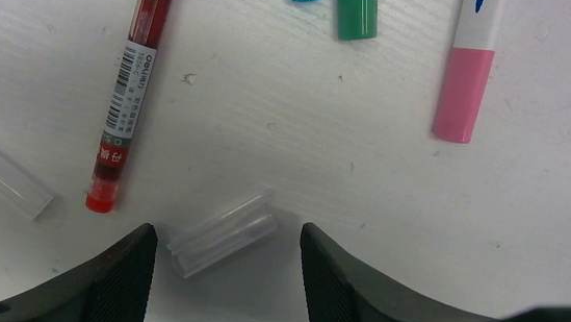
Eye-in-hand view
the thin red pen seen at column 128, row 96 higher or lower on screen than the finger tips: Higher.
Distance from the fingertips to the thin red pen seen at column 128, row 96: 6.4 cm.
